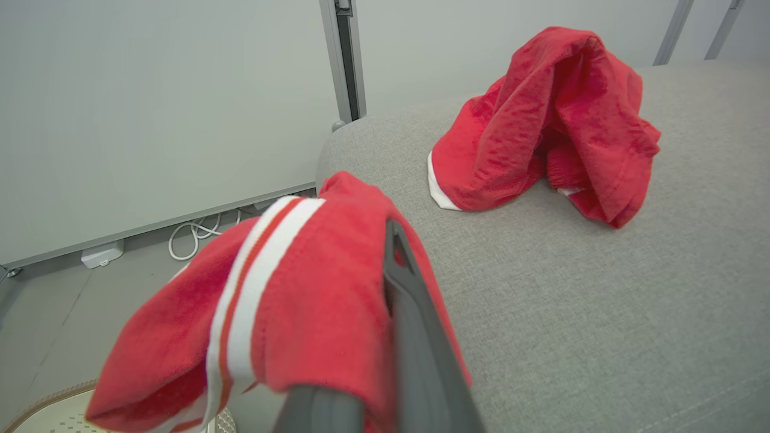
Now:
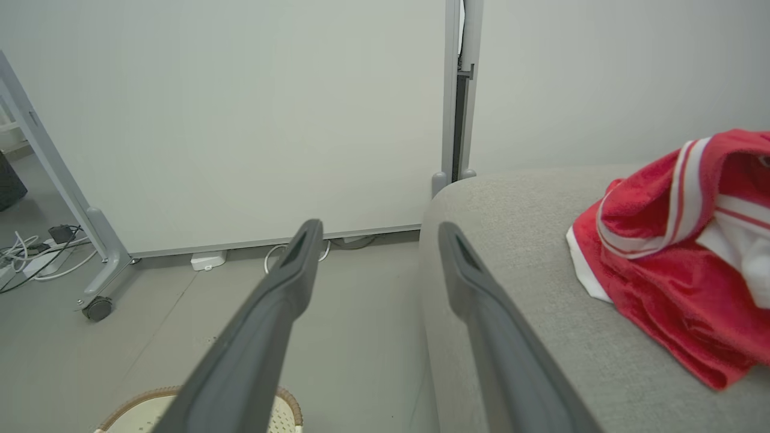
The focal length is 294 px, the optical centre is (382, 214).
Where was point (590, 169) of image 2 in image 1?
[464, 97]
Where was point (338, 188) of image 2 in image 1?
[232, 151]
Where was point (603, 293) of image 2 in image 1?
[450, 204]
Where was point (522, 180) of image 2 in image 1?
[400, 115]
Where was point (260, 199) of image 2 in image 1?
[143, 176]
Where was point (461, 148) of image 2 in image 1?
[356, 93]
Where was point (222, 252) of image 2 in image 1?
[118, 243]
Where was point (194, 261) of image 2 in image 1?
[85, 259]
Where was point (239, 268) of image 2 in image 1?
[143, 256]
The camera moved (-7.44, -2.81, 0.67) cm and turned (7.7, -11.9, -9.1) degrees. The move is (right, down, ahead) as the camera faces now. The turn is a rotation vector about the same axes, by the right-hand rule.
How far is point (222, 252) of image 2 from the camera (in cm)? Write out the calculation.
Same point in image 1: (118, 243)
Lens distortion: too large to triangulate
Depth by eye ≈ 91.4 cm
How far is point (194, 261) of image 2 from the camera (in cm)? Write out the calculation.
Same point in image 1: (85, 259)
Lens distortion: too large to triangulate
Depth by eye ≈ 88.3 cm
